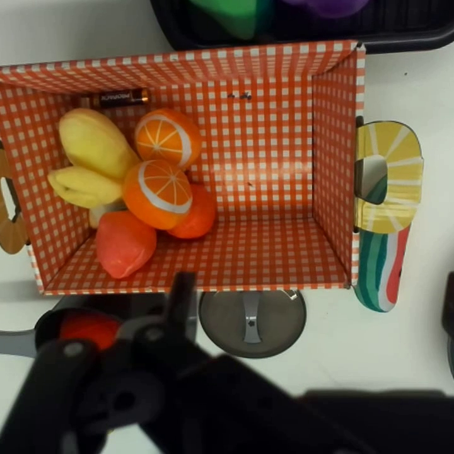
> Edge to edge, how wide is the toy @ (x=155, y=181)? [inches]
Something like 2.2 inches.
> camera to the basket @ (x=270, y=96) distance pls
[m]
It's roughly 0.402 meters from the lens.
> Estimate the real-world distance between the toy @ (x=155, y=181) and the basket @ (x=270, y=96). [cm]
Roughly 13.0 centimeters in a straight line.
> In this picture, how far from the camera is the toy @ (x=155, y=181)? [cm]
35.5 centimeters.
